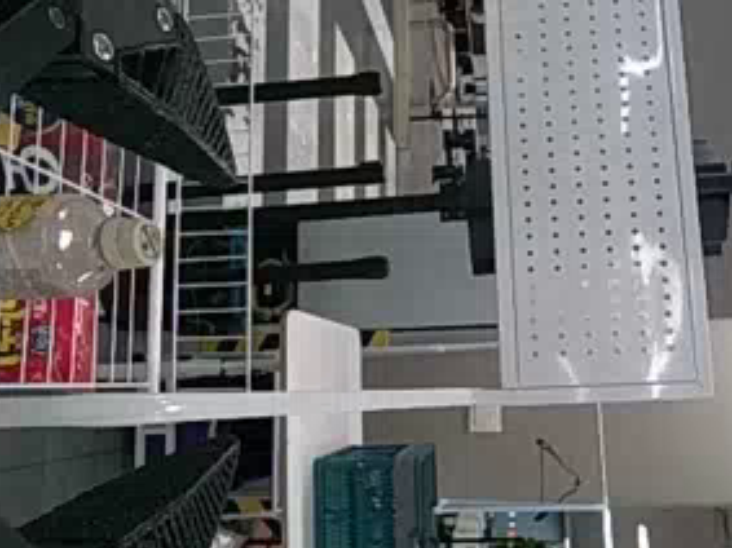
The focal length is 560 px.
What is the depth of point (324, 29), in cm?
408.4
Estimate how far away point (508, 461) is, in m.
2.108
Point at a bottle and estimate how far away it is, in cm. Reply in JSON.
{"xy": [63, 241], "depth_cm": 31.3}
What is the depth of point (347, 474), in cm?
129.8
